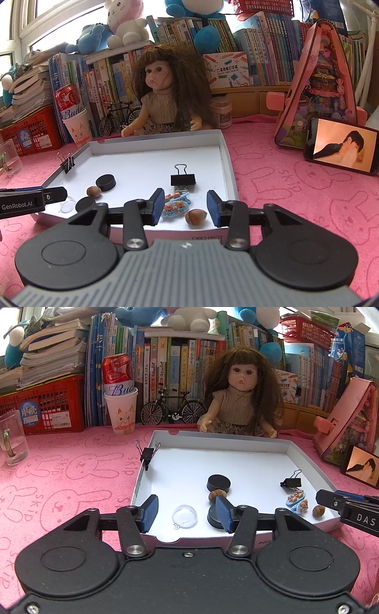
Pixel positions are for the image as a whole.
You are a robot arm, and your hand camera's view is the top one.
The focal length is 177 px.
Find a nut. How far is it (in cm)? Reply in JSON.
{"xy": [195, 217], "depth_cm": 17.9}
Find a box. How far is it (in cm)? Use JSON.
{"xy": [154, 144], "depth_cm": 35.5}
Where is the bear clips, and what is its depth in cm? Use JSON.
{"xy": [176, 205], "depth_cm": 20.1}
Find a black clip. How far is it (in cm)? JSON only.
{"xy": [182, 179], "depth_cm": 23.9}
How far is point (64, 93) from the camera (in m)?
0.37
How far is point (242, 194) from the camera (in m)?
0.22
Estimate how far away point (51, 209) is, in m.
0.21
